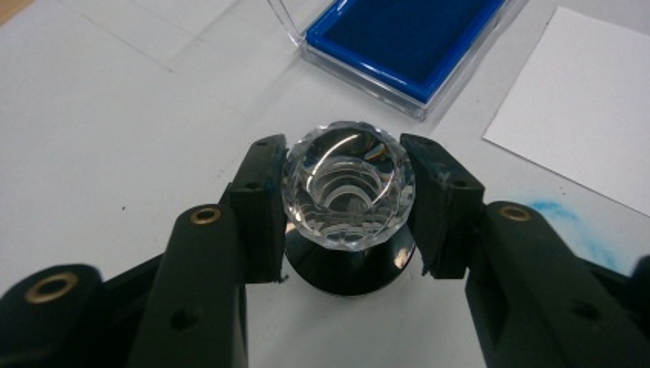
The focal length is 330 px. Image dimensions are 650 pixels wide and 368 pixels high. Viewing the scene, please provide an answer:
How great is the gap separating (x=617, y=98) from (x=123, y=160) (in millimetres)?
273

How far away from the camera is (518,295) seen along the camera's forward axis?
5.9cm

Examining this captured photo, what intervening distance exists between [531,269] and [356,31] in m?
0.169

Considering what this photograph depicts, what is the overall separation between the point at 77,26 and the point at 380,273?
0.280 meters

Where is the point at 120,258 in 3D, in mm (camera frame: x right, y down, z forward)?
(-105, 38, 169)

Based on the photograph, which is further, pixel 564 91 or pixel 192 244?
pixel 564 91

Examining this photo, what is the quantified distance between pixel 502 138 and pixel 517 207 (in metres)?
0.106

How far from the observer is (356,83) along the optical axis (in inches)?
7.53

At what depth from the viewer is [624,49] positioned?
185 mm

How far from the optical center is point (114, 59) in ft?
0.744

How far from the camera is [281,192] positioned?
9.3cm

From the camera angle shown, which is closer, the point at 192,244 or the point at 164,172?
the point at 192,244

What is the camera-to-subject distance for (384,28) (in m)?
0.191

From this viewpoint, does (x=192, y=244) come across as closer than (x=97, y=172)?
Yes

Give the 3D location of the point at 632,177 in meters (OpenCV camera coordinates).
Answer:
(0.146, -0.004, 0.157)

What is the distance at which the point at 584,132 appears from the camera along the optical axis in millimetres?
168

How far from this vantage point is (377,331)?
0.469 feet

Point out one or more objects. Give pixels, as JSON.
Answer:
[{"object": "faceted glass knob", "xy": [348, 186]}]
